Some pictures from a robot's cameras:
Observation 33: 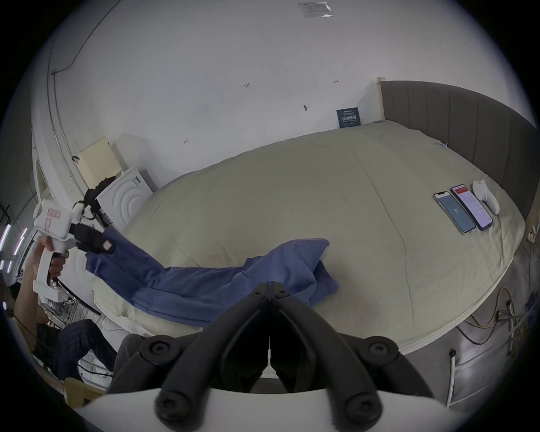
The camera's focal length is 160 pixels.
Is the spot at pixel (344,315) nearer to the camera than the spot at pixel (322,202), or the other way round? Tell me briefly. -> The spot at pixel (344,315).
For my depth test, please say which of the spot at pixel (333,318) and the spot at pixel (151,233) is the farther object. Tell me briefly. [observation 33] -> The spot at pixel (151,233), I'd say.
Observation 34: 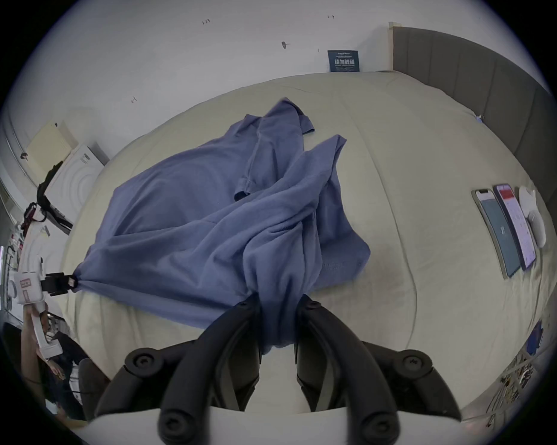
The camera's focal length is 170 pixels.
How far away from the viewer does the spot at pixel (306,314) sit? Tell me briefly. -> Its depth is about 7.9 cm.
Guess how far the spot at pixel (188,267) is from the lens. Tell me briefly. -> Roughly 17.6 cm.
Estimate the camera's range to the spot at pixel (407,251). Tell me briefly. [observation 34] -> Around 13.9 cm.
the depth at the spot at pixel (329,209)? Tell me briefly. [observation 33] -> I'd say 37.8 cm.
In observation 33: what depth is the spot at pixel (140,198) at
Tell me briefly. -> I'd say 118.7 cm.
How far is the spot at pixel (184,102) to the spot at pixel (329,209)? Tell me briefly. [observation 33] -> That's roughly 132.4 cm.
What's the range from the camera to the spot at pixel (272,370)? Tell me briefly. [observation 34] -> Estimated at 11.3 cm.
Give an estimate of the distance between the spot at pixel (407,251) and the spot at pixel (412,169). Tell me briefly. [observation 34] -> Somewhere around 13.1 cm.
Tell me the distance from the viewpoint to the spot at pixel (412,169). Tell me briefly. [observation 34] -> Somewhere near 18.5 cm.
